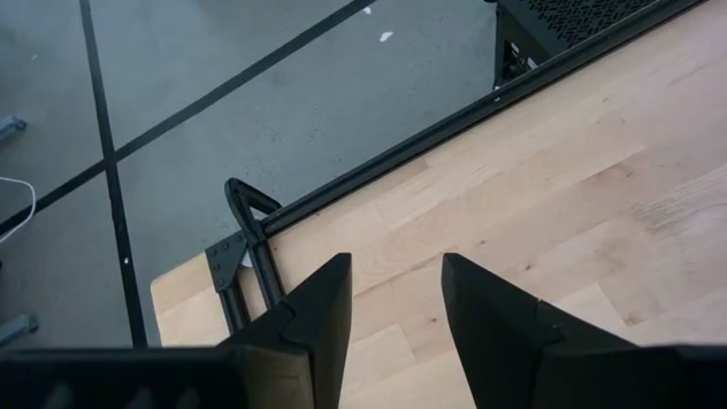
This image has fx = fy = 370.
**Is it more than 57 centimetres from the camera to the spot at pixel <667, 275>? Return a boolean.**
False

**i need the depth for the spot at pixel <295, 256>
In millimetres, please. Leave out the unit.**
465

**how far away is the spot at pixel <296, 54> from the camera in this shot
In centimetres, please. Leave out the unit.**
171.3

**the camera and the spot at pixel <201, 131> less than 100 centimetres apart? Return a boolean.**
False

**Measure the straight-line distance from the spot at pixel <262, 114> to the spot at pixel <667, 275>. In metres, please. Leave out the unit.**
1.598

